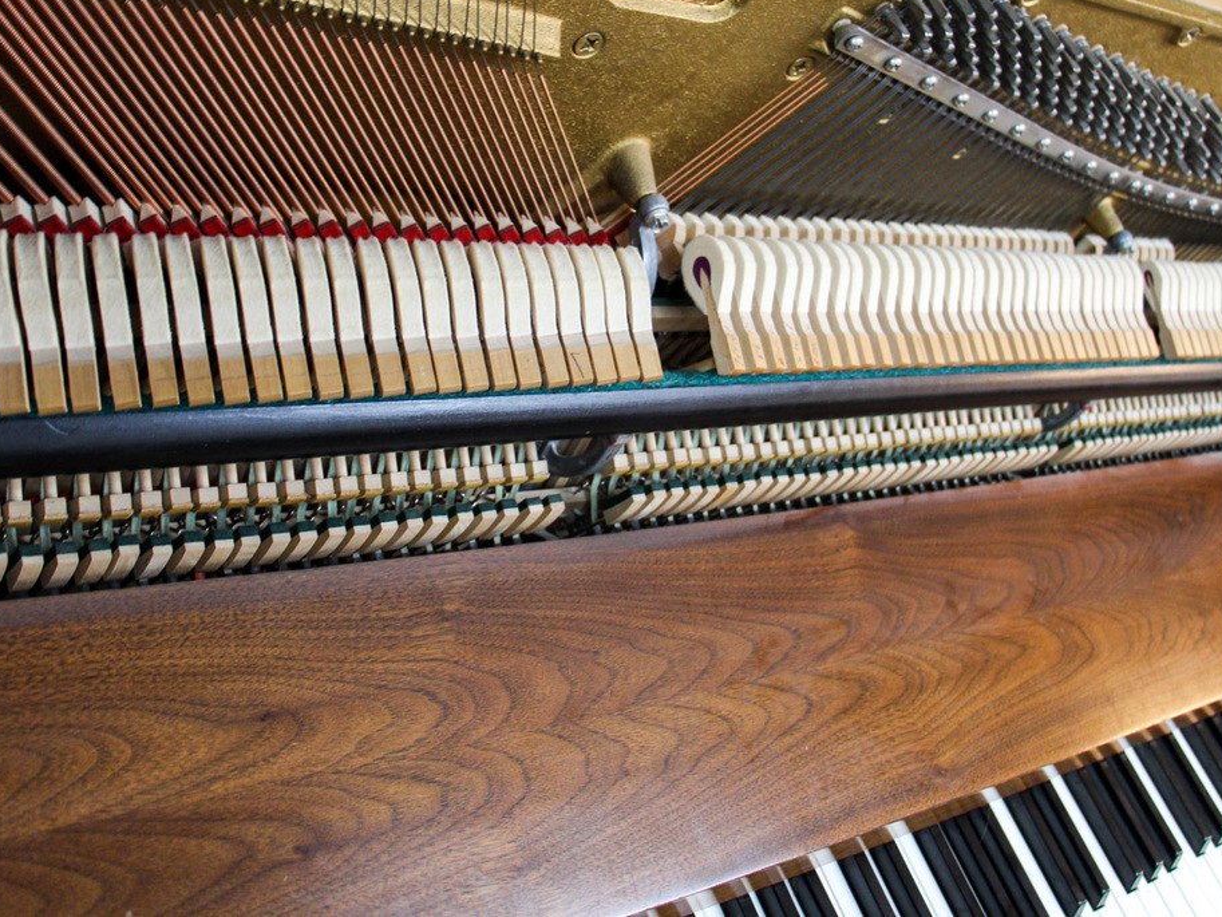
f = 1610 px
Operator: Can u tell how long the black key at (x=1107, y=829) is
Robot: 86 millimeters.
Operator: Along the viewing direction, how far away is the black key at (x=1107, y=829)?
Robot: 1049 millimeters.
